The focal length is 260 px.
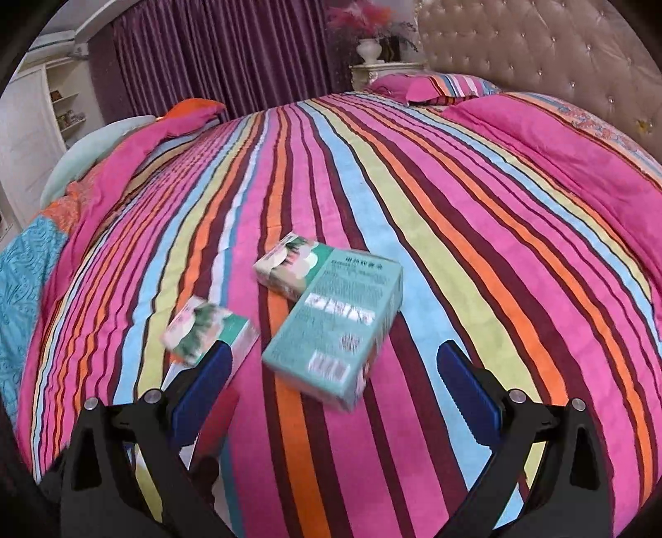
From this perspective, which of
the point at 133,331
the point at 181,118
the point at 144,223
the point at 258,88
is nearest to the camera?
the point at 133,331

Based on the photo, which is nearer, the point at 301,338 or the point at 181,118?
the point at 301,338

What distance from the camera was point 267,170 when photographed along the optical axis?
0.404 m

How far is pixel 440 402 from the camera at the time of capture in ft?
0.426

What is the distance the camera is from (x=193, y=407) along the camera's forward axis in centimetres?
6.8

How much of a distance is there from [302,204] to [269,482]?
285mm

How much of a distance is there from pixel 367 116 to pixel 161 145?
0.653m

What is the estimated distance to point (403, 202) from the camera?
0.897 ft

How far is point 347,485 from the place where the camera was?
0.104 metres

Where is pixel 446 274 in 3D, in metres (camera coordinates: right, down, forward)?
(0.091, 0.003, 0.196)

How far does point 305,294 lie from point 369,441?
0.312 feet

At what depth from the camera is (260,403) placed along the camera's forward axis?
14.7 centimetres

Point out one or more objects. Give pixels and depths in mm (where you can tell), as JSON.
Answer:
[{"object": "tufted headboard", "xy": [538, 50]}, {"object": "vase", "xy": [370, 49]}, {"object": "tissue packs", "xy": [207, 327], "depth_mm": 168}, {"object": "teal box", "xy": [335, 327], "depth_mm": 124}]

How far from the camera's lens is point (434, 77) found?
0.633 m

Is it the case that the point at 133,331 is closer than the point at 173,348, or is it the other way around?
the point at 173,348

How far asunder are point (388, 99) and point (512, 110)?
1.795 feet

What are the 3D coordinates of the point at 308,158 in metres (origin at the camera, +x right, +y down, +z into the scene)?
(-0.049, -0.197, 0.412)

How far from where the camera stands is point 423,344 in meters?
0.159
